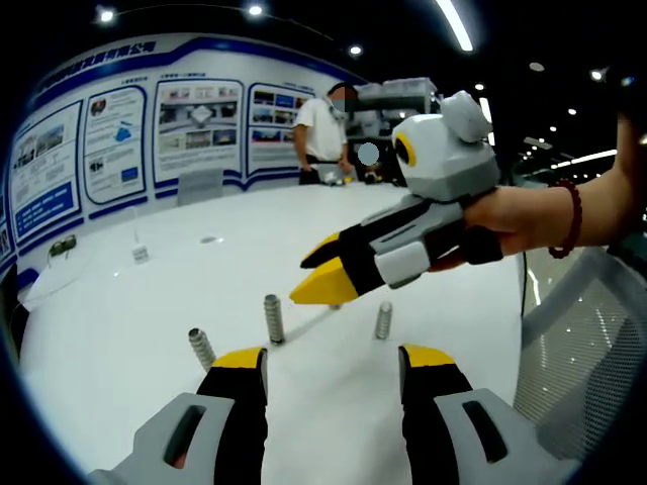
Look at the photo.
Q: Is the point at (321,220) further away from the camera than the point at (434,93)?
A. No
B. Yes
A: A
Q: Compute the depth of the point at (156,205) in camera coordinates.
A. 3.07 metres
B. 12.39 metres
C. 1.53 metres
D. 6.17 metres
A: C
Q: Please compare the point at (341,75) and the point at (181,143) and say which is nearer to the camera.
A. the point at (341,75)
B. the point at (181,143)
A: B
